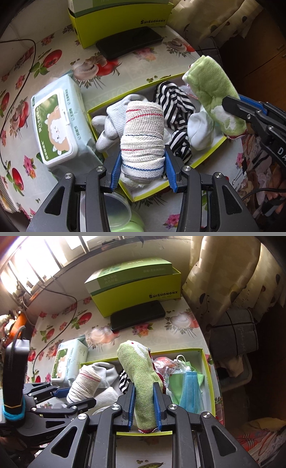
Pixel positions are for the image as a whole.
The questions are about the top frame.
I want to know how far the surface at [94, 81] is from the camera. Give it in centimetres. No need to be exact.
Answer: Around 19 centimetres.
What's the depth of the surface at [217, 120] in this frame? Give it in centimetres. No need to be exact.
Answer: The camera is 12 centimetres from the surface at [217, 120].
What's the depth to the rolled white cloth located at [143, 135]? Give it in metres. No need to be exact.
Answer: The camera is 0.10 metres from the rolled white cloth located at [143, 135].
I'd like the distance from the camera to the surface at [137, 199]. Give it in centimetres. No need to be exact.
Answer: The camera is 13 centimetres from the surface at [137, 199].
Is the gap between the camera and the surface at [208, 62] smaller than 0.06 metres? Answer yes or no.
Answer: No
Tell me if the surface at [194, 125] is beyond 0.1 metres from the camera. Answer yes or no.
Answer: Yes
